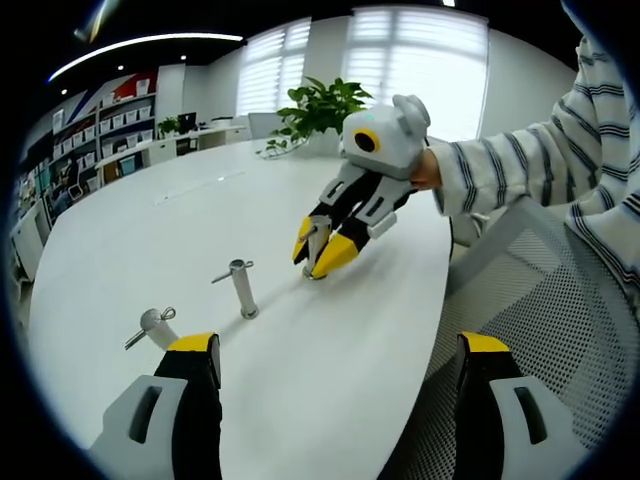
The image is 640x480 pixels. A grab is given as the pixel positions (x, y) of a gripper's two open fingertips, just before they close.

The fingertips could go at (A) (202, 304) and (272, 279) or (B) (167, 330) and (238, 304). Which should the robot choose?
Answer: A

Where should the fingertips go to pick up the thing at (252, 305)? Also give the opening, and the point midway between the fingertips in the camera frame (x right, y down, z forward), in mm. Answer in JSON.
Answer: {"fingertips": [[203, 307], [271, 277]], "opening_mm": 70, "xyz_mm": [-84, 42, 170]}

